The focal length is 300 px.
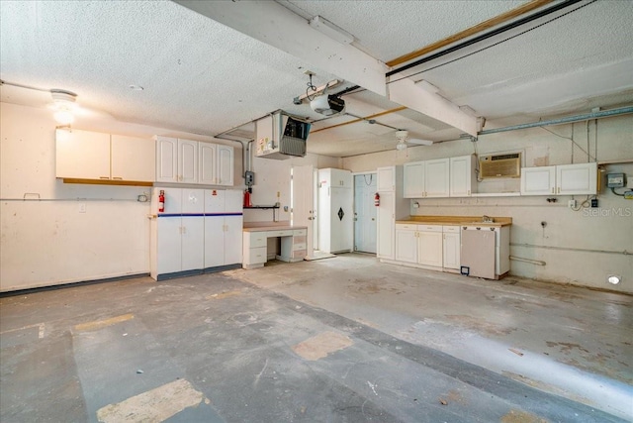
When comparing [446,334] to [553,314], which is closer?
[446,334]

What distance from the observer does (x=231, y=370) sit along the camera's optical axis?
2.27 meters

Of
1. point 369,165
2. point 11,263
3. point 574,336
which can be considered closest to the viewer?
point 574,336

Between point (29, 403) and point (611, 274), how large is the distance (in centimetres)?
679

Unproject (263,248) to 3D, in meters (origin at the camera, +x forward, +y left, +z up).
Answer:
(5.97, 1.07, -0.74)

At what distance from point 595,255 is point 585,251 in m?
0.13

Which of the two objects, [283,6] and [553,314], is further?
[553,314]

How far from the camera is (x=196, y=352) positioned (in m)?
2.55

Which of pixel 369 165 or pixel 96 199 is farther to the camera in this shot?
pixel 369 165

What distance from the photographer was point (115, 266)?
492 centimetres

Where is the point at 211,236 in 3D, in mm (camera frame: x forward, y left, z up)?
(5508, 1965, -461)

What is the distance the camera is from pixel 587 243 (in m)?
4.65

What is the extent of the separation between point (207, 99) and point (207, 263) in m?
2.93

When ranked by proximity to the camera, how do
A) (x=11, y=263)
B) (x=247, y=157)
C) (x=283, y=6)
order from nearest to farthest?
(x=283, y=6) → (x=11, y=263) → (x=247, y=157)

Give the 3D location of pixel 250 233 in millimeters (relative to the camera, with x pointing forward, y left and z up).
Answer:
(5754, 1282, -424)

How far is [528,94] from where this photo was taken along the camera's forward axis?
388 centimetres

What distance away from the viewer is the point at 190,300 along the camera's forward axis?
3904mm

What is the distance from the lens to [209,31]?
7.99 ft

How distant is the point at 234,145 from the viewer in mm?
6305

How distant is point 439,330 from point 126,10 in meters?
3.86

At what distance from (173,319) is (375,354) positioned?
222cm

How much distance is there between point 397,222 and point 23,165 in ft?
20.8

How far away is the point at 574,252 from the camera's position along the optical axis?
4770 millimetres
